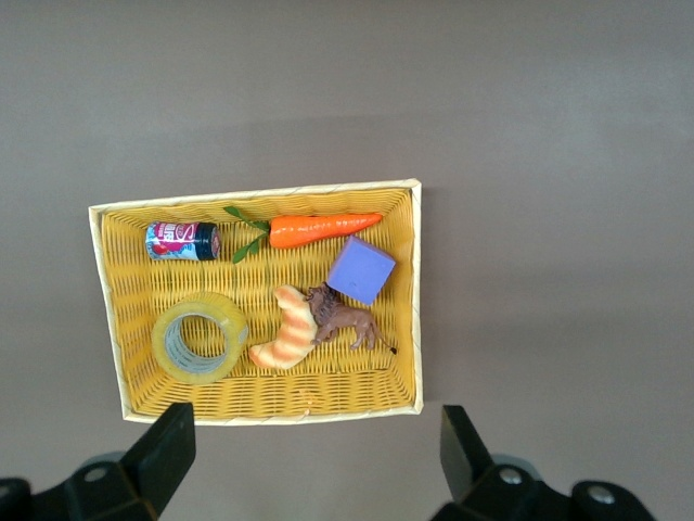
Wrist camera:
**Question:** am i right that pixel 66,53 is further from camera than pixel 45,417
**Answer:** Nope

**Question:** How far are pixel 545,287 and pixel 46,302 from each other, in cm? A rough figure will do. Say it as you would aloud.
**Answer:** Sixty-nine centimetres

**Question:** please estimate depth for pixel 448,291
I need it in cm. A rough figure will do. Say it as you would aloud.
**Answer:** Fifty-seven centimetres

